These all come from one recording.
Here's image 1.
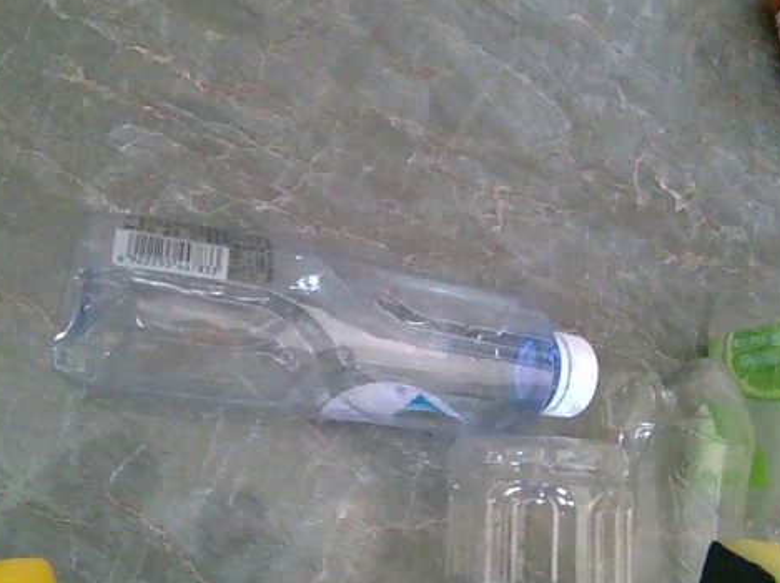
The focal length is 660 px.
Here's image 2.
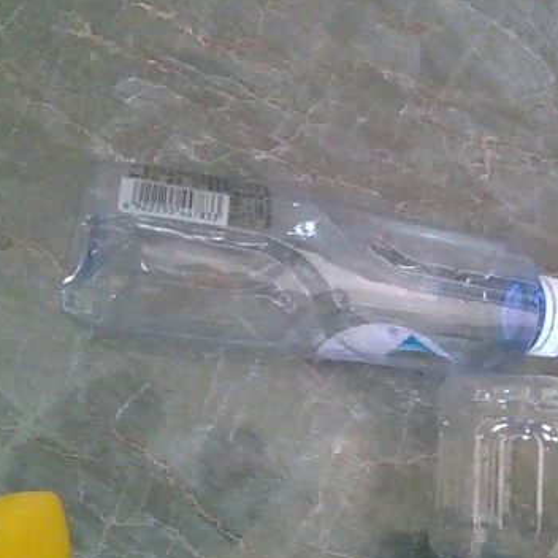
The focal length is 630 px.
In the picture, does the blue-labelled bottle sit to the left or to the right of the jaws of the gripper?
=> left
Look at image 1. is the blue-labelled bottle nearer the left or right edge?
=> left
